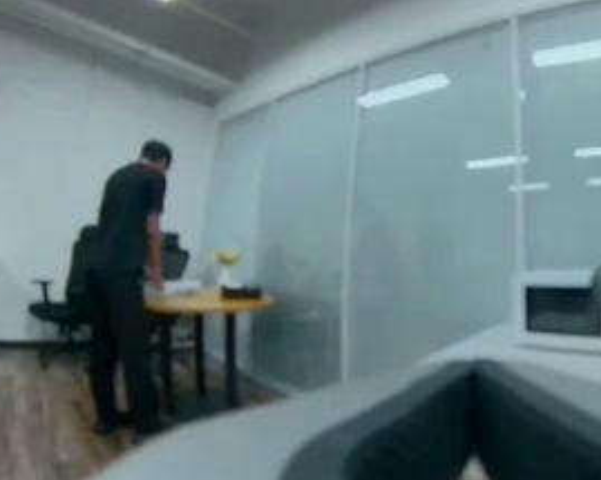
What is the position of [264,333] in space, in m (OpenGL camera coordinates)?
(-0.286, -0.698, -2.708)

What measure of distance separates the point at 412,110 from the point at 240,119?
206.2 cm

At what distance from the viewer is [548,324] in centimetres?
81.2

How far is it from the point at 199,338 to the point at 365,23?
2484 mm

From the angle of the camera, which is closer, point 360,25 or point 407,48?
point 407,48

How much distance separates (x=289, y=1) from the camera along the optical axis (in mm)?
3083

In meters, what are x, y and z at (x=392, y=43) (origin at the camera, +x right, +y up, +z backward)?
(0.493, 1.269, -1.929)

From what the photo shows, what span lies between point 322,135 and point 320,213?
0.552m

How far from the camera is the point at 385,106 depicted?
191.5cm

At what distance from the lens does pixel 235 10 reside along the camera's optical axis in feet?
11.084

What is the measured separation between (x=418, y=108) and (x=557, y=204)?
96.4cm

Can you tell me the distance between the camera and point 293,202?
8.255ft

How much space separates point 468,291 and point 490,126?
0.821 meters

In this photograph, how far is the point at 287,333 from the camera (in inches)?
98.07

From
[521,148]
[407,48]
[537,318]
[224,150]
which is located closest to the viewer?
[537,318]

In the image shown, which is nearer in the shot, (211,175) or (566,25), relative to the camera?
(566,25)

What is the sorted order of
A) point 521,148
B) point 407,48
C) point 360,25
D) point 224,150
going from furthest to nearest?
point 224,150 → point 360,25 → point 407,48 → point 521,148

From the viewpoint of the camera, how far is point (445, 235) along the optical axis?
5.024 feet

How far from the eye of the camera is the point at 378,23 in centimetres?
205.5

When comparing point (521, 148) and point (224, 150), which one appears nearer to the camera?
point (521, 148)

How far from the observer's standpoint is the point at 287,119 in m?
2.722

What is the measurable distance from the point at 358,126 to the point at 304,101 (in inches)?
27.30

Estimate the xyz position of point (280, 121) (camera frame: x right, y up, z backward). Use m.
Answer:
(-0.202, 0.945, -2.797)
